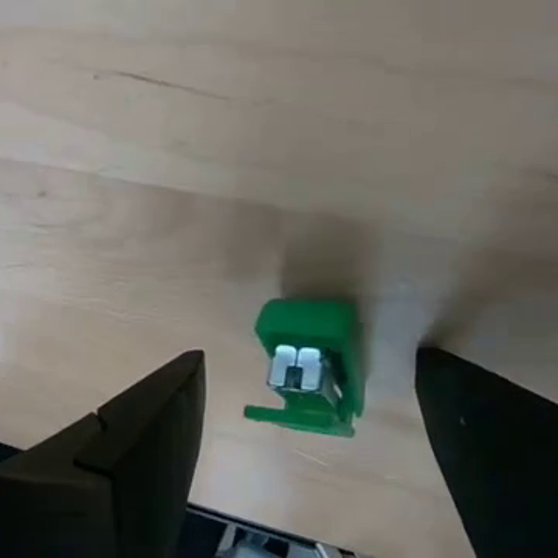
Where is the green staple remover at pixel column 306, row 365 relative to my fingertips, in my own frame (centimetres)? 0.2 centimetres left, then 0.6 centimetres up, then 0.9 centimetres back.
